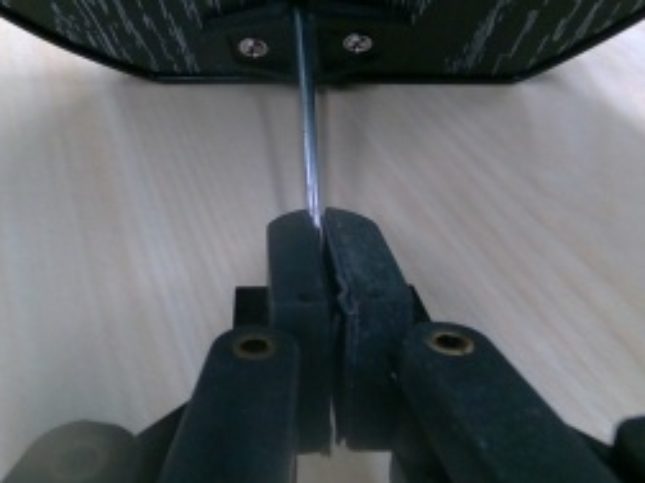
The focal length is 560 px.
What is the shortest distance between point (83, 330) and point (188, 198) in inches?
1.52

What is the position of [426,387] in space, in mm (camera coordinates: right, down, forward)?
(12, 17, 67)

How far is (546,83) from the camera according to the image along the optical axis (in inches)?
5.76

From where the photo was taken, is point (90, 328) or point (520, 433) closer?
point (520, 433)

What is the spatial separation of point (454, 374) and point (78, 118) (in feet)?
0.41

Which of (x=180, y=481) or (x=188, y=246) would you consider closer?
(x=180, y=481)

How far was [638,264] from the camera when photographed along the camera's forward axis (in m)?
0.12

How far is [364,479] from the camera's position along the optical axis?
94mm

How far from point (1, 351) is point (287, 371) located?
0.08 meters

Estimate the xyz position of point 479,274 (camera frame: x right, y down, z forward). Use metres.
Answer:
(0.032, 0.007, 0.120)

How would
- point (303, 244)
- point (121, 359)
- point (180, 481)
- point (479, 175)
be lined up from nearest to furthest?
point (180, 481), point (303, 244), point (121, 359), point (479, 175)

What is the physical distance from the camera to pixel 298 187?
0.13 meters

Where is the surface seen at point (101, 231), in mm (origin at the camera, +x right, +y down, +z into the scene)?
(-52, -2, 127)

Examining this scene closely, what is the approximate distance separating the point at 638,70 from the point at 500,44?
4.5cm

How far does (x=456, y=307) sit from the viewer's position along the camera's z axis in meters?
0.12

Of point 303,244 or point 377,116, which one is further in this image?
point 377,116

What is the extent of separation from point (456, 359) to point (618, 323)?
61 mm

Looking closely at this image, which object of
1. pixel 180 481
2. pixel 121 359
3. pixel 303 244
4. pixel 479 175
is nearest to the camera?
pixel 180 481

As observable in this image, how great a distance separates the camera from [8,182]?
0.442 ft

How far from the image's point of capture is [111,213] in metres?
0.13

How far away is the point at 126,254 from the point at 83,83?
0.199 feet

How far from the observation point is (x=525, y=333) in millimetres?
113

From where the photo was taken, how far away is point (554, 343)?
11.2 cm
